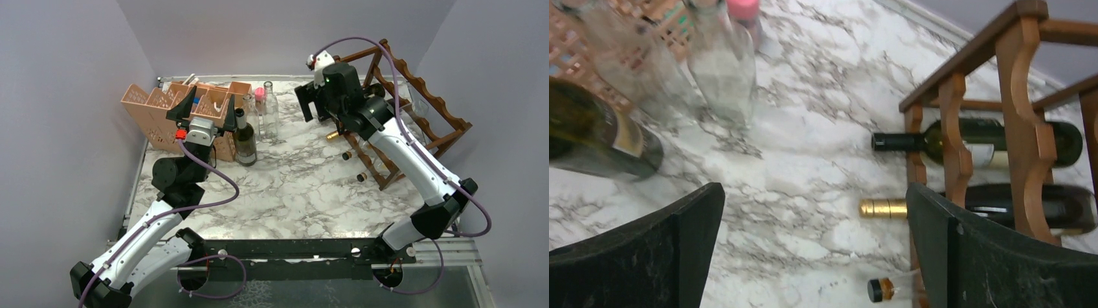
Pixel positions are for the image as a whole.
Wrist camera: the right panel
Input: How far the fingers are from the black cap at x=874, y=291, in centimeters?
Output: Looks like 30.3 centimeters.
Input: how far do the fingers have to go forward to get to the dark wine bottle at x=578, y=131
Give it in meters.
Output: 0.098 meters more.
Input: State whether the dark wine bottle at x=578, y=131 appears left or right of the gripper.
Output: Left, no doubt.
